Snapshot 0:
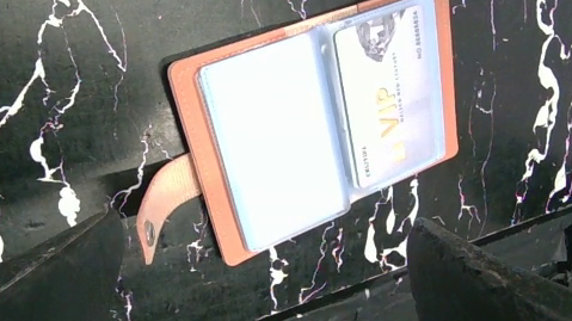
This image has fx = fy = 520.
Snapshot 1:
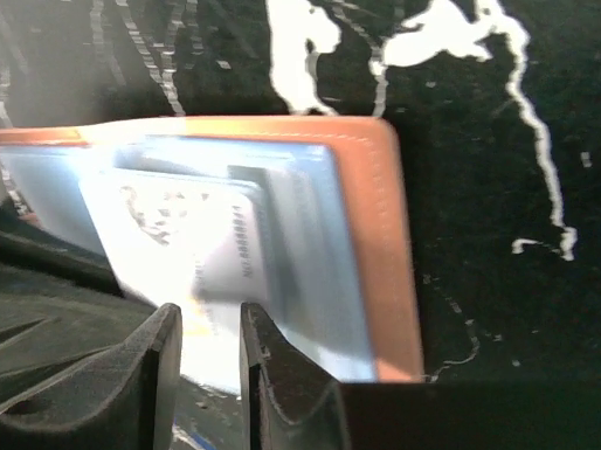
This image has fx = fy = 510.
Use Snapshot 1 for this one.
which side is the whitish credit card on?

left

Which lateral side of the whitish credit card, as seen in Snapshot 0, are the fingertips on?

left

